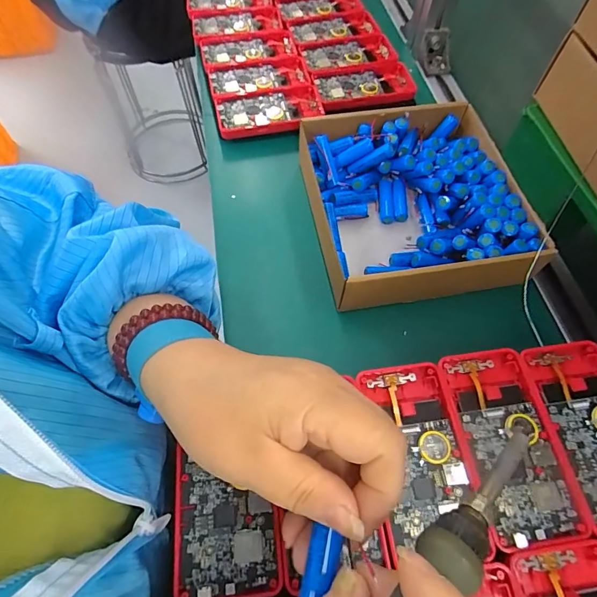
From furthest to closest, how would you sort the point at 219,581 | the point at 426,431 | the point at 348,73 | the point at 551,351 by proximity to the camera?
the point at 348,73
the point at 551,351
the point at 426,431
the point at 219,581

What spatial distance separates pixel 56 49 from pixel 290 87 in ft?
5.65

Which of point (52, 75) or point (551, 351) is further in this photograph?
point (52, 75)

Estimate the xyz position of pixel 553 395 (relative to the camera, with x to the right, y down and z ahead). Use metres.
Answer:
(0.186, 0.071, 0.287)

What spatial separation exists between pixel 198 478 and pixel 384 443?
154 mm

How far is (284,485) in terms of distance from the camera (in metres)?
0.16

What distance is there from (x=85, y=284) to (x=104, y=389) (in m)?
0.06

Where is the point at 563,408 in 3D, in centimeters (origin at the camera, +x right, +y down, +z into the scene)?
(18.6, 7.7, 27.7)

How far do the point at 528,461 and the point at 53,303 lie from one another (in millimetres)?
314

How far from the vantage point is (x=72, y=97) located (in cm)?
173.3

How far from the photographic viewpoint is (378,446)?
150 millimetres

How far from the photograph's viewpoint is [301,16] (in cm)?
56.1

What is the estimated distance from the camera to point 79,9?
93.6 cm

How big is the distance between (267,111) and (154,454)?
15.42 inches

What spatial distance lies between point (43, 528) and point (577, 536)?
29.4 cm

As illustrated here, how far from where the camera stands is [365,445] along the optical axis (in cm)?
15.1

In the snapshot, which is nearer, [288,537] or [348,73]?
[288,537]

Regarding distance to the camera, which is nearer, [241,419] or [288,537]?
[241,419]

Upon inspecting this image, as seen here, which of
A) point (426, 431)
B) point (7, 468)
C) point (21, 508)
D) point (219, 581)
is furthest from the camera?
point (426, 431)

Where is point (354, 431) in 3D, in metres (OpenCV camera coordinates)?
(0.021, 0.051, 0.151)

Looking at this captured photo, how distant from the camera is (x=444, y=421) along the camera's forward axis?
27.3 cm

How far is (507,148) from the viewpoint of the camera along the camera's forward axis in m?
0.38

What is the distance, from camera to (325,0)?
583 millimetres
